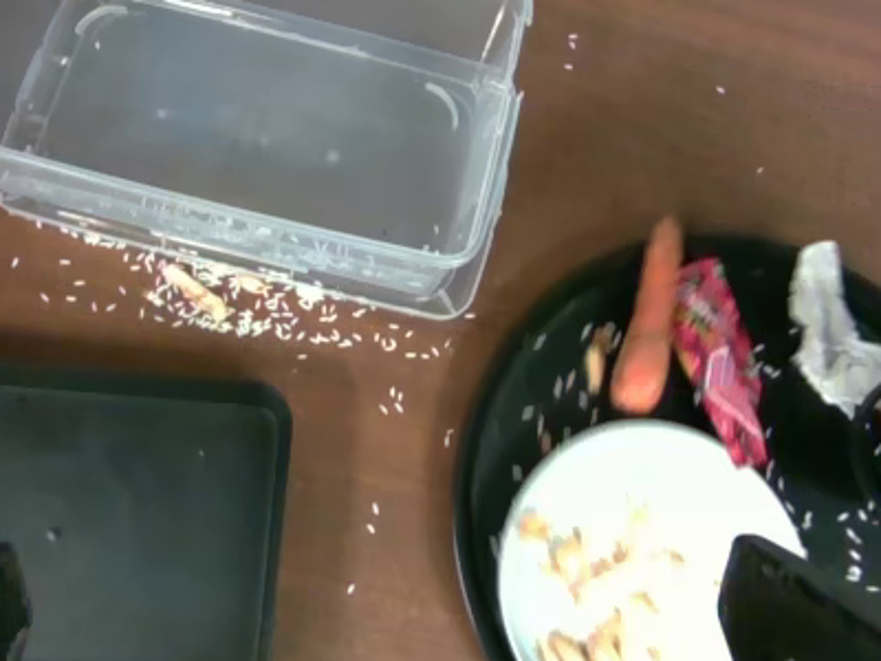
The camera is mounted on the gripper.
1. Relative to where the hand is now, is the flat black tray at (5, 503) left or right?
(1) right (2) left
(2)
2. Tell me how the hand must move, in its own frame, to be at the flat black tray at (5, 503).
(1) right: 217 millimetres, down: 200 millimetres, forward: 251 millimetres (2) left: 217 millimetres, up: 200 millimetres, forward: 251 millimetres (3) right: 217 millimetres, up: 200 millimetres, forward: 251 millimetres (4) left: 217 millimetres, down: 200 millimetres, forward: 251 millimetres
(4)
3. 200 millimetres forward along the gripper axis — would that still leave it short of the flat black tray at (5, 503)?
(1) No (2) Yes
(2)
